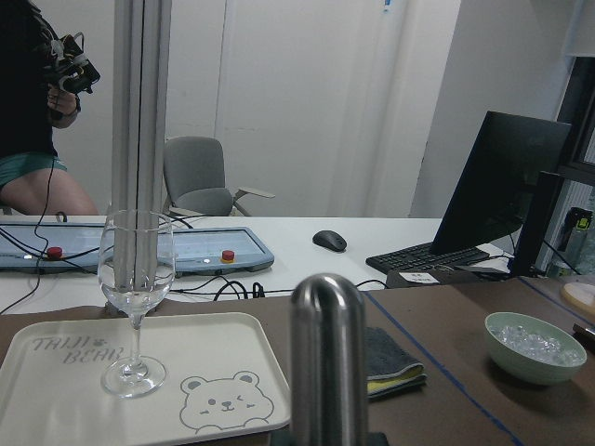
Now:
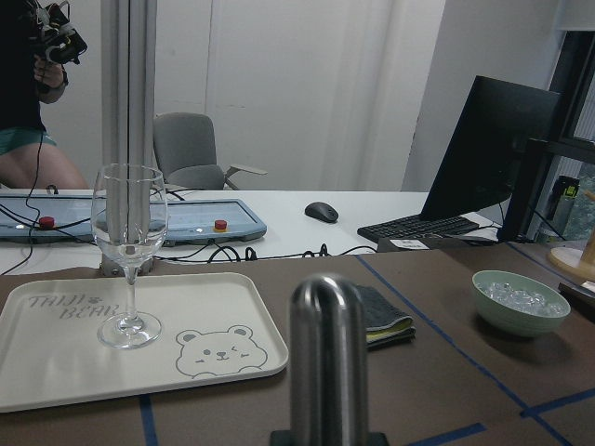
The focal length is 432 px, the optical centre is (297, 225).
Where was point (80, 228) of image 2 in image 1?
[87, 258]
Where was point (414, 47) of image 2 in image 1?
[422, 73]
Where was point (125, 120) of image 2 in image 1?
[134, 163]
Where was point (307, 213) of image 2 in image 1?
[315, 241]
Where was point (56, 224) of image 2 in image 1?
[63, 254]
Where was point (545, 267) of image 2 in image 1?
[558, 304]
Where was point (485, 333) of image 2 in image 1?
[499, 379]
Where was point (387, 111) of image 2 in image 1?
[395, 135]
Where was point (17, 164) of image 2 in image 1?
[28, 188]
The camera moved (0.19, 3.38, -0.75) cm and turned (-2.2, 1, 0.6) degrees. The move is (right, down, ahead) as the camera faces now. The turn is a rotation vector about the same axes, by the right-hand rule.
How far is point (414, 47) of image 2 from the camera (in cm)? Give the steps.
Match in image 1: (422, 73)
Lens distortion: small
Without the rotation = (422, 73) rotated by (2.2, -1, -0.6) degrees = (414, 54)
Parallax in y = 54 - 47 = 7 px, too small to triangulate
Depth ~ 224.3 cm
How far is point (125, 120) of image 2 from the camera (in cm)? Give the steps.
Match in image 1: (134, 163)
Lens distortion: small
Without the rotation = (134, 163) rotated by (2.2, -1, -0.6) degrees = (124, 147)
Parallax in y = 147 - 120 = 27 px
Pixels from centre = 147 - 225 = -78 px
Depth = (focal length * move down - pixels from centre * move ahead) / parallax = (432 * 3.38 - (-78) * (-0.75)) / 27 = (1460.16 - 58.5) / 27 = 1401.66 / 27 = 51.9 cm
